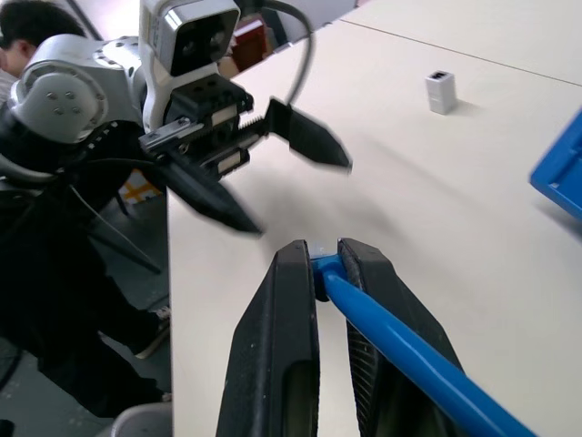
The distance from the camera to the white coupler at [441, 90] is 0.32 metres.
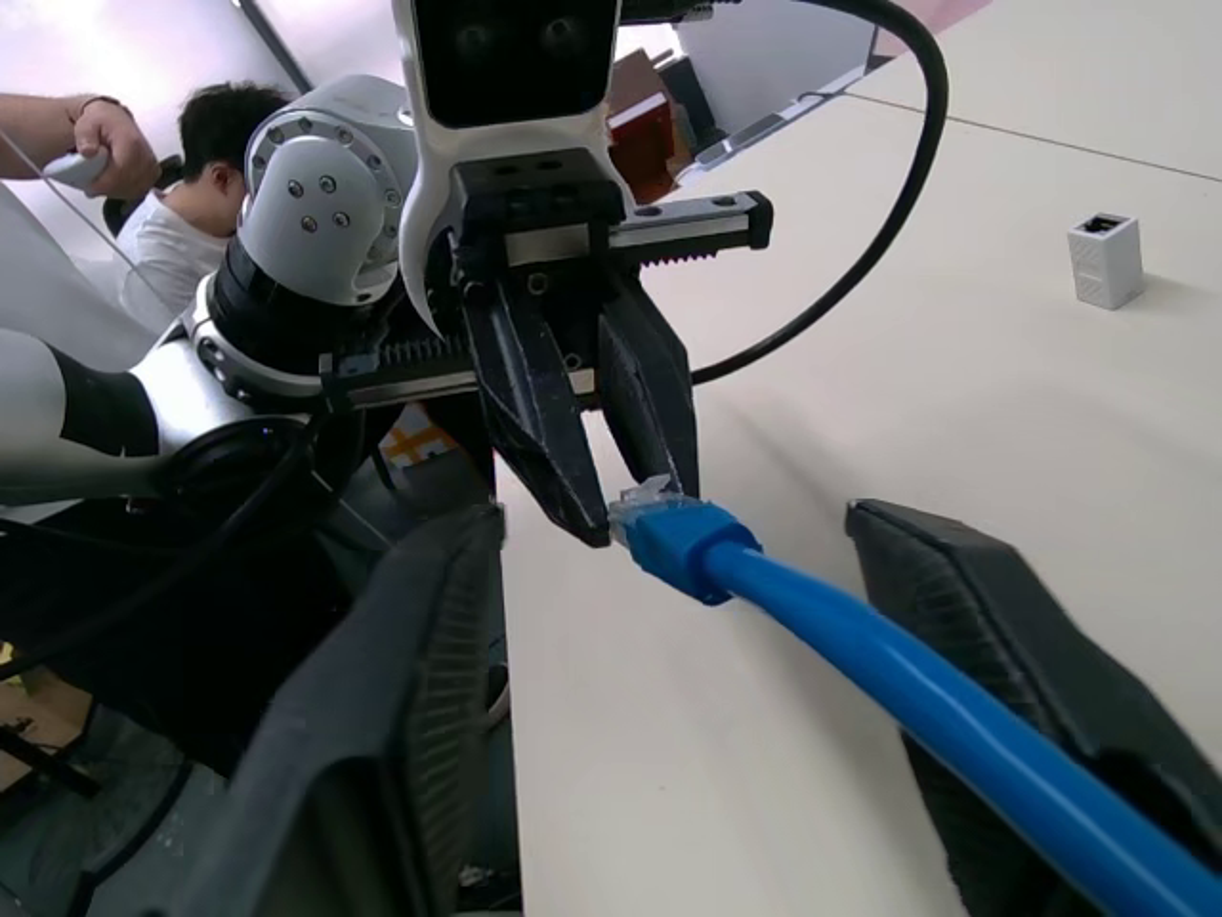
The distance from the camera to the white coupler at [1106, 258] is 0.30 metres.
